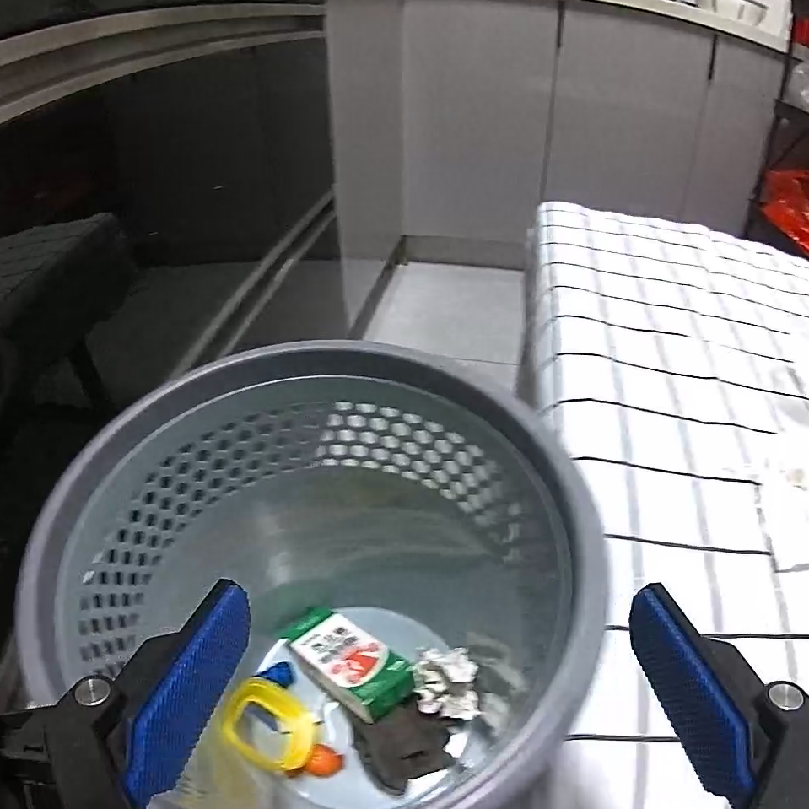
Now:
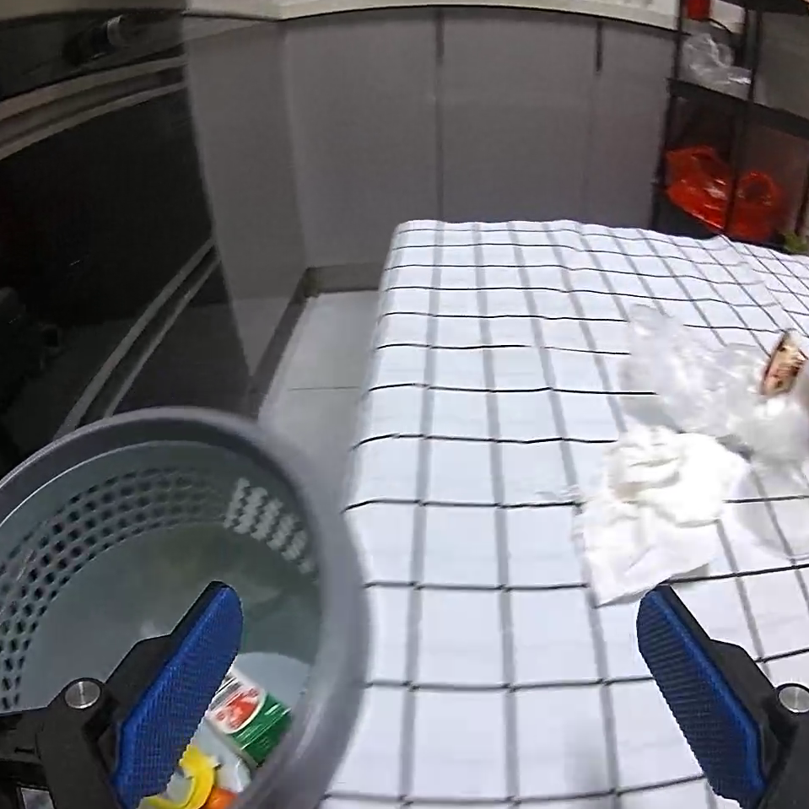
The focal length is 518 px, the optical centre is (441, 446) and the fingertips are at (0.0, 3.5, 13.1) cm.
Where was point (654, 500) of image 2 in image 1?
out of view
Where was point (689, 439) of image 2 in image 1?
out of view
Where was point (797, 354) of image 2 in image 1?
out of view
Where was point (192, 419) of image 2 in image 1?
[382, 354]
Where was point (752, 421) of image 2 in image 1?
out of view
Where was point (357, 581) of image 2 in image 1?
[598, 528]
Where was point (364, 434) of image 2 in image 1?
[560, 395]
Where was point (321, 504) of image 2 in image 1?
[556, 452]
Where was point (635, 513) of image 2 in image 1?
[803, 496]
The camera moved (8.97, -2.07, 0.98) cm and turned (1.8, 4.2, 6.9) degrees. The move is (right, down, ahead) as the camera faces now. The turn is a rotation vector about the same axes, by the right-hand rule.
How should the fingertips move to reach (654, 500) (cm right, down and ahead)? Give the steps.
Match in image 1: out of view, so can't triangulate
Depth by eye ≈ 23.3 cm
Right of the camera ≈ 10.2 cm
Down from the camera ≈ 2.6 cm
Offset = (right, down, depth) − fingertips = (10.2, 2.6, 23.3) − (0.0, 3.5, 13.1) = (10.2, -0.9, 10.2) cm
Between the fingers? no
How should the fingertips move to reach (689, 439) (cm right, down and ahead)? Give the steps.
Match in image 1: out of view, so can't triangulate
Depth by eye ≈ 26.1 cm
Right of the camera ≈ 13.6 cm
Down from the camera ≈ -0.3 cm
Offset = (right, down, depth) − fingertips = (13.6, -0.3, 26.1) − (0.0, 3.5, 13.1) = (13.6, -3.8, 13.0) cm
Between the fingers? no
